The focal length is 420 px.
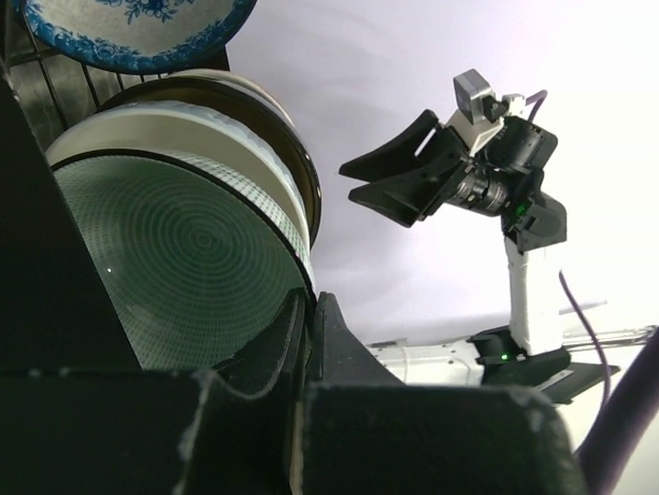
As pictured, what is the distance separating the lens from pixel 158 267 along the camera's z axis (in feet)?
0.600

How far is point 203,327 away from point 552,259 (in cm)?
49.7

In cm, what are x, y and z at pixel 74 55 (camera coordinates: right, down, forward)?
(-10.9, -8.2, 17.8)

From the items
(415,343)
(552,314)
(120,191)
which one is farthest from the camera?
(415,343)

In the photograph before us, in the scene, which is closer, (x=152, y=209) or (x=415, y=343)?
(x=152, y=209)

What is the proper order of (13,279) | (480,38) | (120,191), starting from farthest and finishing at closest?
(480,38)
(120,191)
(13,279)

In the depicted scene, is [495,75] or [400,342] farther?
[400,342]

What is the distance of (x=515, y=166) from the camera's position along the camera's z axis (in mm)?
484

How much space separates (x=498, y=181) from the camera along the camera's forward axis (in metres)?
0.498

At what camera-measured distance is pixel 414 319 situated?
0.998 meters

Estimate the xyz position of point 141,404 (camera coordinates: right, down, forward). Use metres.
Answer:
(-0.015, 0.012, 0.033)

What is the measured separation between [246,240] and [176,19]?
0.399ft

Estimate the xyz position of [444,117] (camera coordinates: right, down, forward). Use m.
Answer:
(0.204, -0.230, 0.745)

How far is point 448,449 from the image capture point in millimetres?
30

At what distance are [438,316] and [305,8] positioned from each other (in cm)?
70.7

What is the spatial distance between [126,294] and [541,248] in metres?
0.501

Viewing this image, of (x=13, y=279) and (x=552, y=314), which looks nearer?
(x=13, y=279)

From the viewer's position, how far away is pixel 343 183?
2.603ft

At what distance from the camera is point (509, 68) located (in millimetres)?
711

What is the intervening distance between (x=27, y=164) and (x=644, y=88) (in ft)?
3.146

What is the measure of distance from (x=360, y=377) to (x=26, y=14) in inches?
7.72

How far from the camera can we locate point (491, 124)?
1.414 feet

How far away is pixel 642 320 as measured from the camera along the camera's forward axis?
1.083 meters
